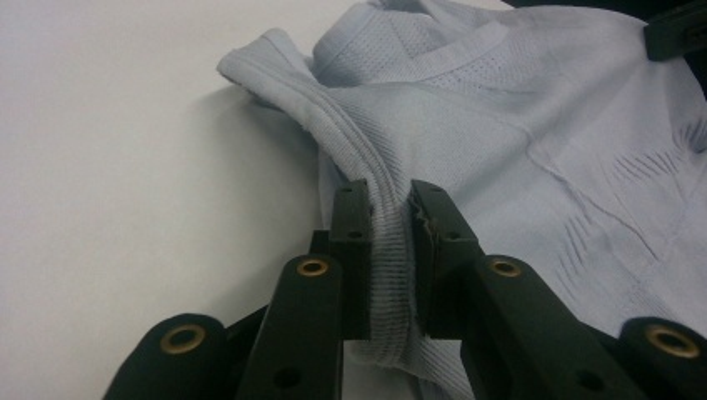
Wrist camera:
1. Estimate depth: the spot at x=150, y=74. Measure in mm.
224mm
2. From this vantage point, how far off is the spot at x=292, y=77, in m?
0.154m
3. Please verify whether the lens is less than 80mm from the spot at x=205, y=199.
no
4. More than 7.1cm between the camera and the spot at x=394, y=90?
yes
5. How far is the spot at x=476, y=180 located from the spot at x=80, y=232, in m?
0.171m
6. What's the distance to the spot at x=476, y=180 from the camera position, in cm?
15.4cm
